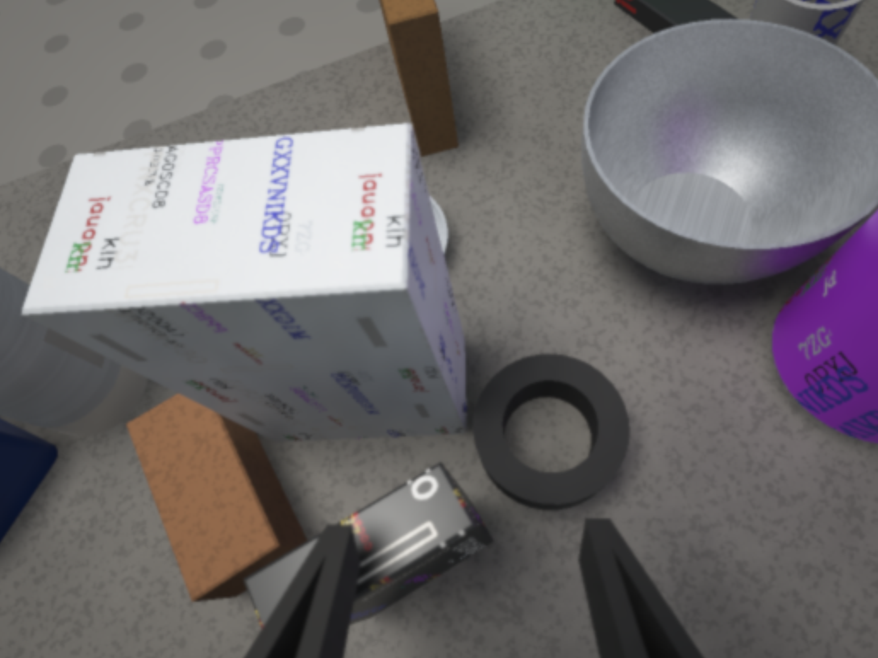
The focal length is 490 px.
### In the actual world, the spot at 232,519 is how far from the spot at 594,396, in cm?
about 12.4 cm

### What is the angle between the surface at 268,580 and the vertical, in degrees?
about 89 degrees

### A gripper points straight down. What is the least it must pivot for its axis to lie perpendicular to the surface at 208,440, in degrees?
about 0 degrees

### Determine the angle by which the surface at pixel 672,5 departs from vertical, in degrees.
about 90 degrees

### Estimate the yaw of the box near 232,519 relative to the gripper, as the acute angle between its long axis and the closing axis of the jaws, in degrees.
about 59 degrees

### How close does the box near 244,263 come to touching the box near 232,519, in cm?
about 0.5 cm

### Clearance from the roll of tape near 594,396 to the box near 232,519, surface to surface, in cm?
about 6.8 cm

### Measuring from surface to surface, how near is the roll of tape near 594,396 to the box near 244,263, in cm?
about 0.4 cm

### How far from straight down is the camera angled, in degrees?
about 28 degrees

